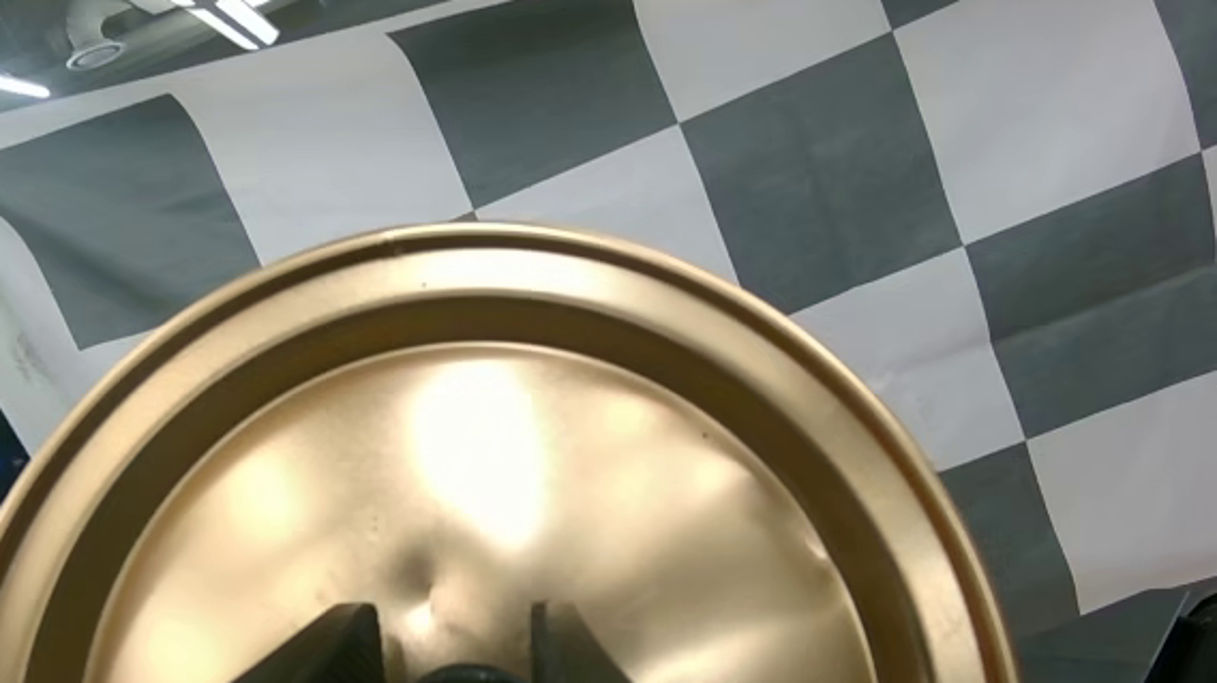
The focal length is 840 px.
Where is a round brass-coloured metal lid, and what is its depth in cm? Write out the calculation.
Position in the image: (453, 427)
Edge pixels: (11, 496), (994, 612)
Apparent span = √((994 - 11)² + (612 - 496)²) = 990 px
Real span ≈ 17.0 cm
Distance from the camera = focal length · real span / apparent span = 840 · 17.0 / 990 = 14.4 cm
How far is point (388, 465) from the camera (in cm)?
15.5
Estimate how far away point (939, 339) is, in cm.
61.5
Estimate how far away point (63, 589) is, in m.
0.146
